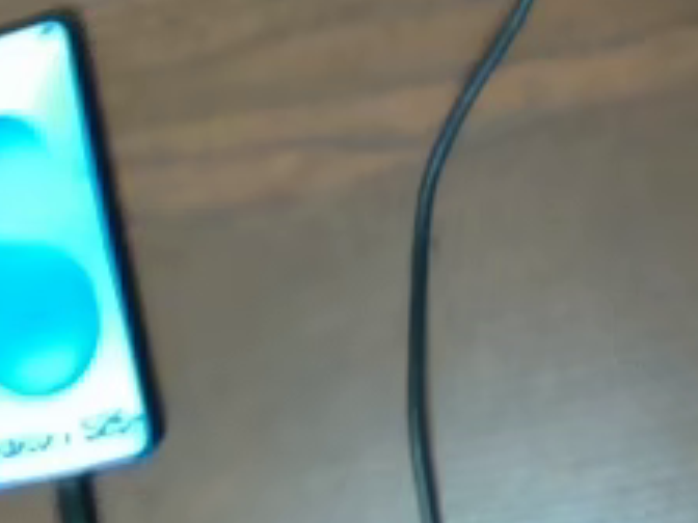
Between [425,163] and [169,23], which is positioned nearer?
[425,163]

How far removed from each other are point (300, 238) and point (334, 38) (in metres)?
0.069

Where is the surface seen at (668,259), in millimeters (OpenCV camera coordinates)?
(101, -1, 312)

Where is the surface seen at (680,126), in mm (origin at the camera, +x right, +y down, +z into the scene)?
(105, -43, 311)

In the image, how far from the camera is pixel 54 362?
14.33 inches

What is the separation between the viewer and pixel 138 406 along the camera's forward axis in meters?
0.354

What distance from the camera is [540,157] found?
323 millimetres

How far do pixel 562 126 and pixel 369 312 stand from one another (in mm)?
89

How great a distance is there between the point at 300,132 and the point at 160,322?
0.272ft

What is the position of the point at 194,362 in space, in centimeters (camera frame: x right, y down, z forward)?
(-5.2, 3.5, 35.8)

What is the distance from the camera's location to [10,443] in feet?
1.212

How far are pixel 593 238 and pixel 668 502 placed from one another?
0.086 meters

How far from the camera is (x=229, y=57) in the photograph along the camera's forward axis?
1.162 feet

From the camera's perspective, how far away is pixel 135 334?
0.358 m

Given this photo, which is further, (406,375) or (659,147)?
(406,375)

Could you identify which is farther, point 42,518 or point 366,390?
point 42,518

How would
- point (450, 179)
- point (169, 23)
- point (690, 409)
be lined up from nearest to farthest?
point (690, 409) → point (450, 179) → point (169, 23)

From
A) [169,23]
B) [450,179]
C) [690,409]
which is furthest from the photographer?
[169,23]

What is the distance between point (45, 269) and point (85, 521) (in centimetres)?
8.9

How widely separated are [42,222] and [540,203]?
17.4 cm

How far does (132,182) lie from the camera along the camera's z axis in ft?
1.196

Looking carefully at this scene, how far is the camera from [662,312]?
1.026 feet

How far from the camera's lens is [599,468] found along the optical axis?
318mm
